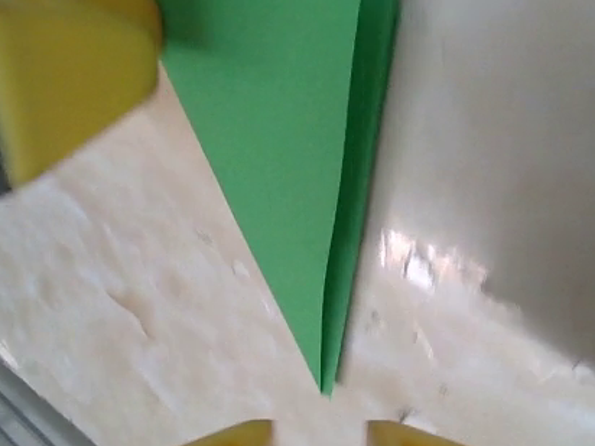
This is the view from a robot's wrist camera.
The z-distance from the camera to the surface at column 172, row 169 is 17 cm.
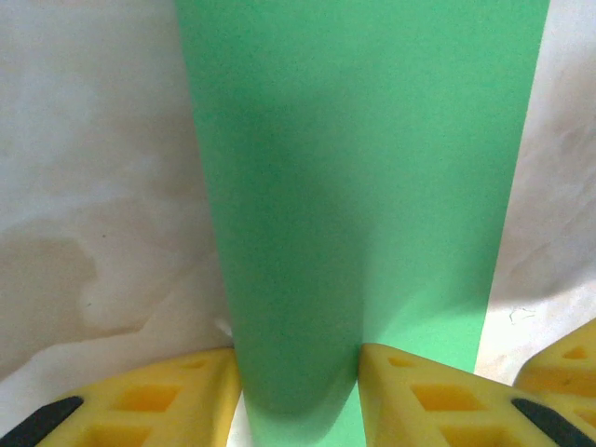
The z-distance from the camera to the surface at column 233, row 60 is 6 cm.
